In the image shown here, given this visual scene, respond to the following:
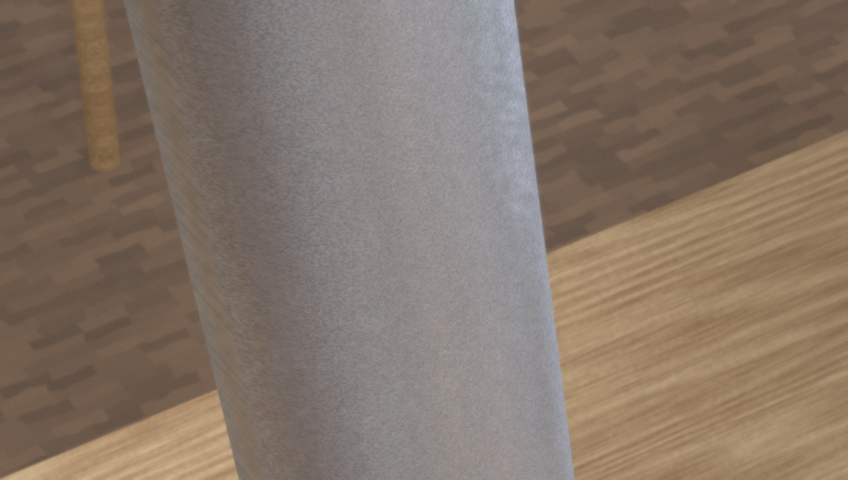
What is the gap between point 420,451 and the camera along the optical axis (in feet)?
2.286

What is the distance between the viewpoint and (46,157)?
9.271 feet

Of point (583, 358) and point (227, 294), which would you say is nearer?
point (227, 294)

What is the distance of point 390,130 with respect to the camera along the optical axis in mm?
632

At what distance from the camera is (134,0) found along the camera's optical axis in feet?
2.073

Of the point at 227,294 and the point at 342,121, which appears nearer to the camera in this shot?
the point at 342,121

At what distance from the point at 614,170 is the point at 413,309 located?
2.140 meters

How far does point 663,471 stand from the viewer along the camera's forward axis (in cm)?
130.6

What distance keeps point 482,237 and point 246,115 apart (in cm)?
6.8

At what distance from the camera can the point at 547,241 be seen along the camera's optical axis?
8.943 ft

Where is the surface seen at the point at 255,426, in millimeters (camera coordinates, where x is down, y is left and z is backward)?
(43, 39, -706)

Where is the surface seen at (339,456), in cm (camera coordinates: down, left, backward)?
(4.9, 1.9, -69.8)

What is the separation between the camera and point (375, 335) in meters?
0.669

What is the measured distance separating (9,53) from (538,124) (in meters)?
0.520

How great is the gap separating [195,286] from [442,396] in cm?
6.2

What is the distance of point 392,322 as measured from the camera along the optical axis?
66.8cm

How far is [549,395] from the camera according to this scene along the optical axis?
2.372 feet

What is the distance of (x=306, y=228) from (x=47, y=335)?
6.629 ft

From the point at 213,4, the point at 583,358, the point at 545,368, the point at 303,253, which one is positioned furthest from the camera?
the point at 583,358

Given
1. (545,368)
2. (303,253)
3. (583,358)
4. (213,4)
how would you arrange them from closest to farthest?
(213,4)
(303,253)
(545,368)
(583,358)

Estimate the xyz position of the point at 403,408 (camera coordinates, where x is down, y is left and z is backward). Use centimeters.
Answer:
(3.8, 0.5, -68.6)

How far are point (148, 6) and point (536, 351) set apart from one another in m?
0.137
